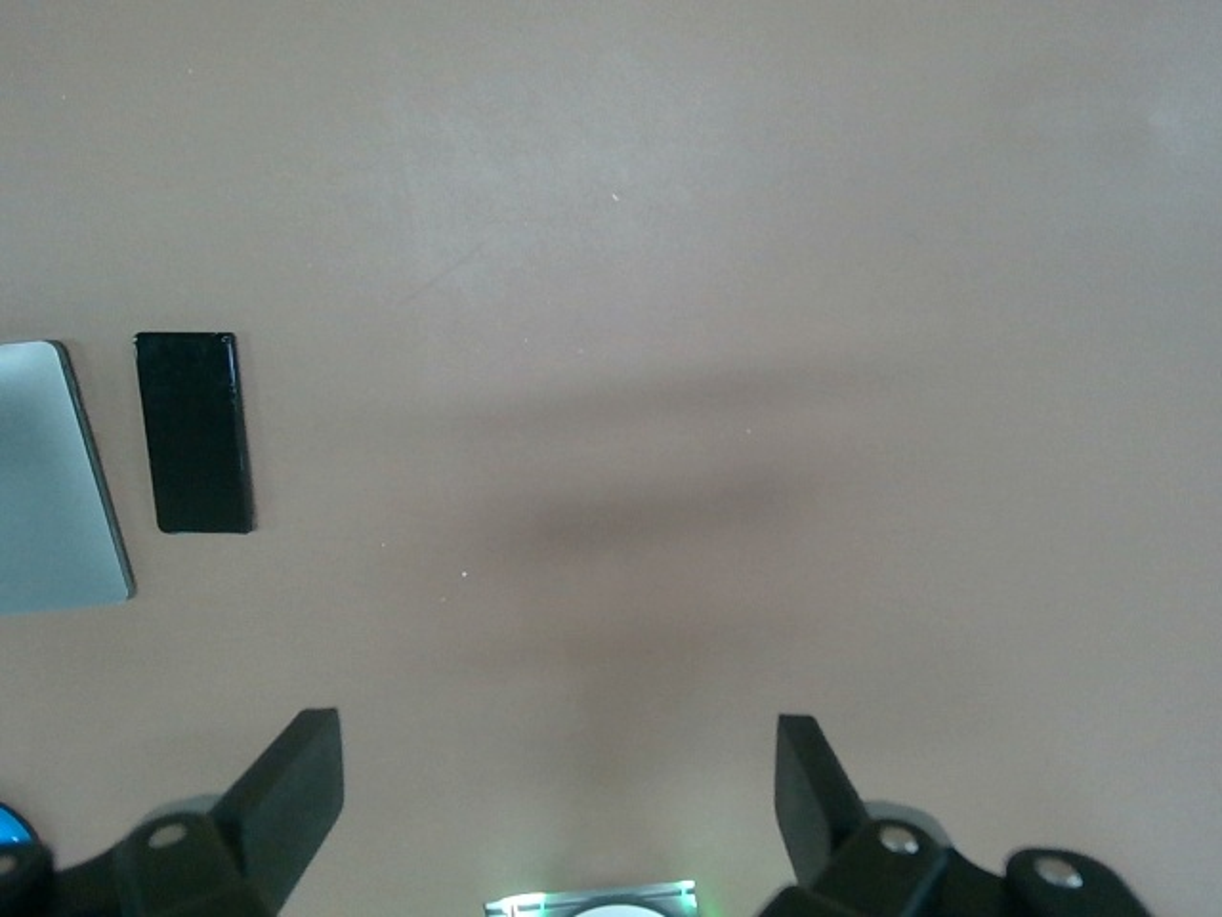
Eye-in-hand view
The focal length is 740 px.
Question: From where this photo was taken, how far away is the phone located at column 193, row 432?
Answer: Somewhere near 56.7 cm.

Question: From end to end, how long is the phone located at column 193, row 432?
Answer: I'd put the phone located at column 193, row 432 at 15.7 cm.

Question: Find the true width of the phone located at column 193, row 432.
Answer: Somewhere near 7.8 cm.

